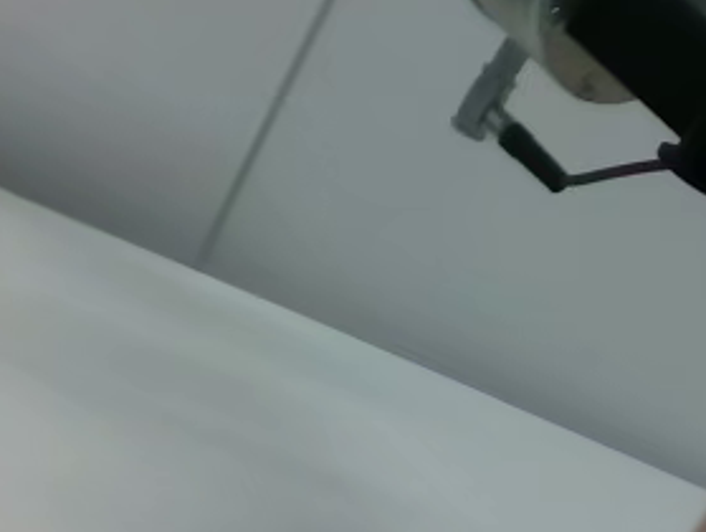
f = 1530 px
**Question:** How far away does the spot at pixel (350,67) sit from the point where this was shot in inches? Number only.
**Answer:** 30.8

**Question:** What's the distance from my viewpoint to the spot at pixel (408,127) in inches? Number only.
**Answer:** 31.4

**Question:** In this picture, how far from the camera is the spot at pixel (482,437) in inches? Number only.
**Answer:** 30.0

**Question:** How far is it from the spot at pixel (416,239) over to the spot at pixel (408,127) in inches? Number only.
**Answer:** 2.5

